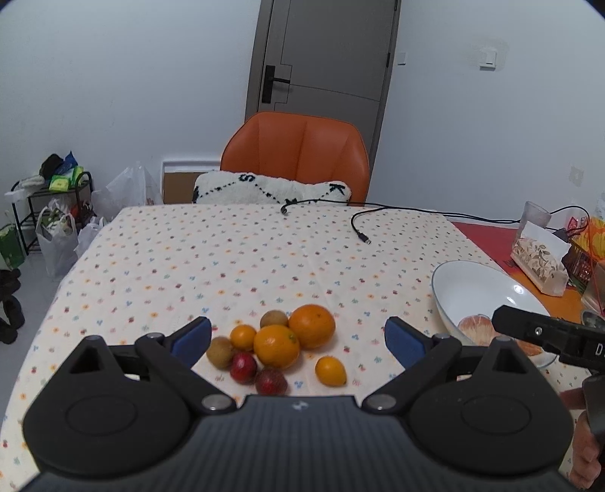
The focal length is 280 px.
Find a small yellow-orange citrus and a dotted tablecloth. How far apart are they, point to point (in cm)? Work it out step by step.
Small yellow-orange citrus: pixel (331, 371), depth ~ 21.2 cm
Dotted tablecloth: pixel (227, 265), depth ~ 34.7 cm
Offset in the image plane ~ 14.1 cm
Depth offset = 34.7 - 21.2 = 13.5 cm
Straight-line distance = sqrt(offset in the image plane**2 + depth offset**2) = sqrt(14.1**2 + 13.5**2) = 19.5 cm
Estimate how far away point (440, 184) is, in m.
1.216
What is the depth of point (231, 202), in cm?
77.3
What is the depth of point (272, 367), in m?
0.211
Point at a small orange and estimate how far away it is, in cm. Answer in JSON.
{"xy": [243, 337], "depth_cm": 22.7}
